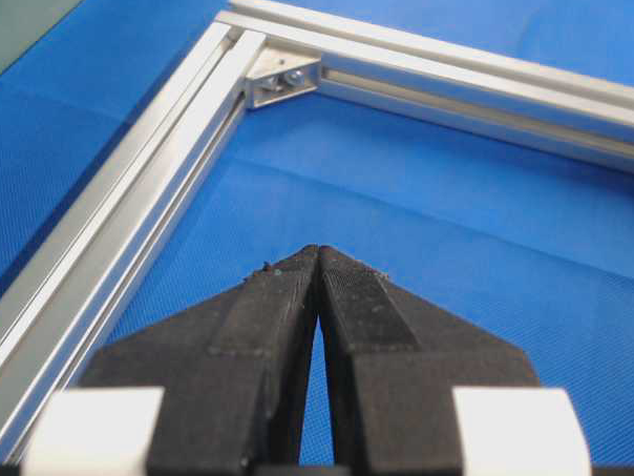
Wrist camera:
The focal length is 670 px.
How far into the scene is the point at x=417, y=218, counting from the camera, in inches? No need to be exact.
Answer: 12 in
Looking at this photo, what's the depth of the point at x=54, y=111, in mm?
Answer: 327 mm
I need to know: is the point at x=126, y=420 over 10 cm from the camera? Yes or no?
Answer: no
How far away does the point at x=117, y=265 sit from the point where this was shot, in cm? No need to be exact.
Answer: 25 cm
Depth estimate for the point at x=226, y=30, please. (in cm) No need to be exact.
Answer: 34 cm
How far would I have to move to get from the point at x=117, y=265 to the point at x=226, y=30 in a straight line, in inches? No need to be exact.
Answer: 6 in
